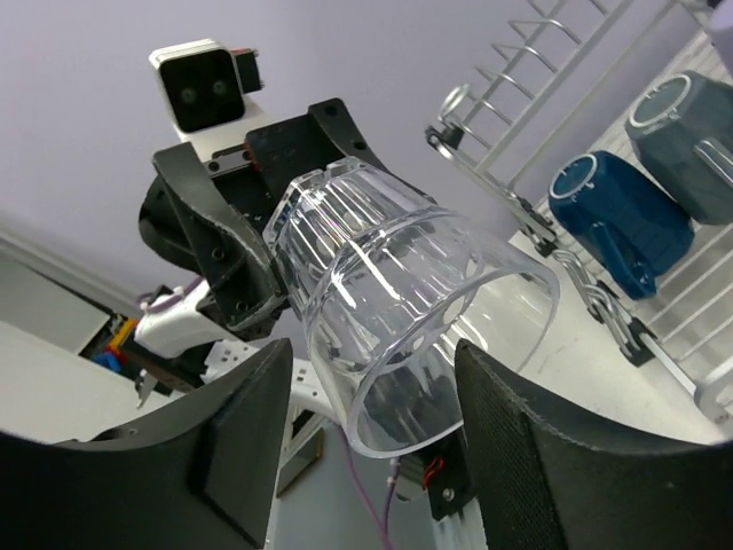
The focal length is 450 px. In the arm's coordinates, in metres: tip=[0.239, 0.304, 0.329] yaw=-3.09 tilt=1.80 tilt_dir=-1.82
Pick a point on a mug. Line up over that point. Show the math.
Mug: at (680, 123)
Where the gripper would land: (371, 336)
Gap right in the image ~ 0.161 m
Gap up in the image ~ 0.216 m
Image right, in the arm's axes = (cos(yaw), sin(yaw)) = (cos(-3.09), sin(-3.09)) = (-0.999, -0.052)
Image up, in the arm's axes = (-sin(yaw), cos(yaw)) = (0.052, -0.999)
Move = gap right * image right + gap up * image up = 0.161 * (-0.999, -0.052) + 0.216 * (0.052, -0.999) = (-0.150, -0.224) m
Goal = tip + move = (0.239, 0.304) + (-0.150, -0.224) = (0.089, 0.080) m
Distance to move = sqrt((-0.150)**2 + (-0.224)**2) = 0.270 m
Lined up before moving (within 0.02 m)? 0.270 >= 0.02, so no
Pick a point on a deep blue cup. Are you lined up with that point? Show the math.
Deep blue cup: at (635, 229)
Where the gripper would land: (371, 336)
Gap right in the image ~ 0.090 m
Gap up in the image ~ 0.222 m
Image right, in the arm's axes = (cos(yaw), sin(yaw)) = (cos(-3.09), sin(-3.09)) = (-0.999, -0.052)
Image up, in the arm's axes = (-sin(yaw), cos(yaw)) = (0.052, -0.999)
Move = gap right * image right + gap up * image up = 0.090 * (-0.999, -0.052) + 0.222 * (0.052, -0.999) = (-0.078, -0.226) m
Goal = tip + move = (0.239, 0.304) + (-0.078, -0.226) = (0.161, 0.078) m
Distance to move = sqrt((-0.078)**2 + (-0.226)**2) = 0.239 m
Lined up (within 0.02 m)? 0.239 >= 0.02, so no
